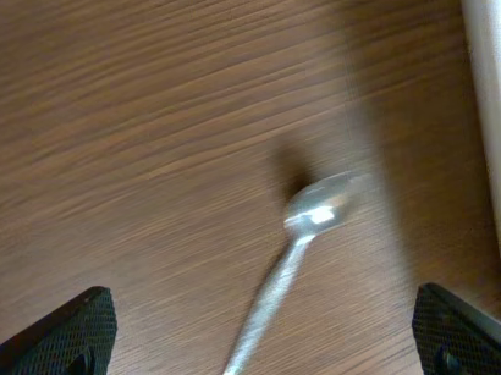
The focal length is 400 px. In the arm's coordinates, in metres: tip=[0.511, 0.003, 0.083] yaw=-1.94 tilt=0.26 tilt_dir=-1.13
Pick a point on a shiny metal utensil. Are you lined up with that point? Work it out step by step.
Shiny metal utensil: at (319, 209)
Going straight down, the gripper lands at: (230, 189)
Offset right in the image ≈ 0.043 m
Offset up in the image ≈ -0.013 m
Image right, in the arm's axes = (cos(yaw), sin(yaw)) = (cos(-1.94), sin(-1.94)) = (-0.361, -0.933)
Image up, in the arm's axes = (-sin(yaw), cos(yaw)) = (0.933, -0.361)
Move = offset right × image right + offset up × image up = 0.043 × (-0.361, -0.933) + (-0.013) × (0.933, -0.361) = (-0.028, -0.035) m
Goal = tip + move = (0.511, 0.003) + (-0.028, -0.035) = (0.483, -0.032) m
Length of the move = √((-0.028)² + (-0.035)²) = 0.045 m
Lined up (within 0.02 m)? 0.045 ≥ 0.02, so no
